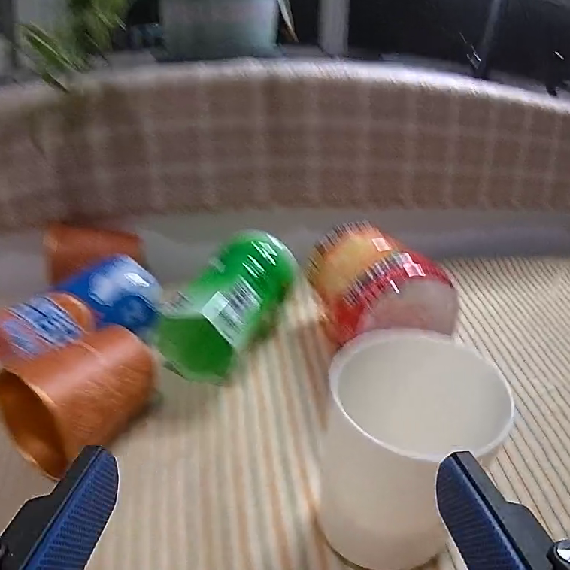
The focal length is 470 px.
Prompt: the depth at the blue can at (118, 288)?
Response: 31.1 cm

Prompt: I'd like to know the width of the green can at (231, 305).
Response: 5.9 cm

Prompt: For my depth test, please say which of the white cup and the green can at (231, 305) is the farther object.
Response: the green can

